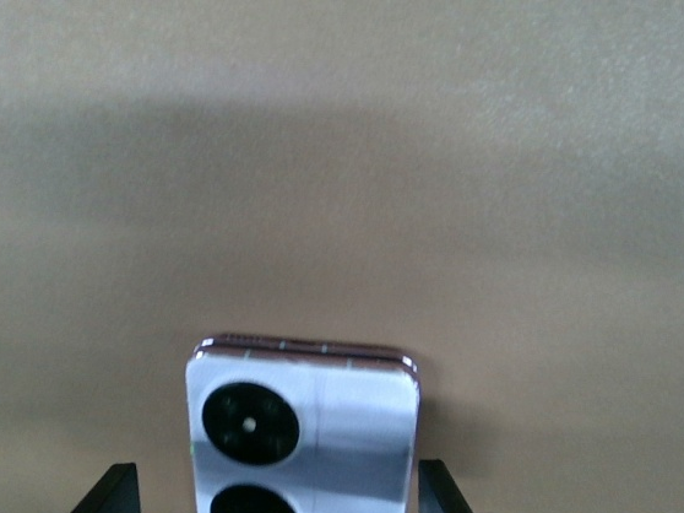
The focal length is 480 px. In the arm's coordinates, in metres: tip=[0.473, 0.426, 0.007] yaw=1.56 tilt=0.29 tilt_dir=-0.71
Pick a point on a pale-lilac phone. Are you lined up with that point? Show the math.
Pale-lilac phone: at (304, 471)
Going straight down, the gripper lands at: (279, 469)
Error right in the image ~ 0.011 m
Error up in the image ~ 0.007 m
Image right, in the arm's axes = (cos(yaw), sin(yaw)) = (cos(1.56), sin(1.56)) = (0.011, 1.000)
Image up, in the arm's axes = (-sin(yaw), cos(yaw)) = (-1.000, 0.011)
Move = error right * image right + error up * image up = 0.011 * (0.011, 1.000) + 0.007 * (-1.000, 0.011) = (-0.007, 0.011) m
Goal = tip + move = (0.473, 0.426) + (-0.007, 0.011) = (0.466, 0.437) m
Length of the move = sqrt((-0.007)**2 + 0.011**2) = 0.013 m
Lined up (within 0.02 m)? 0.013 < 0.02, so yes
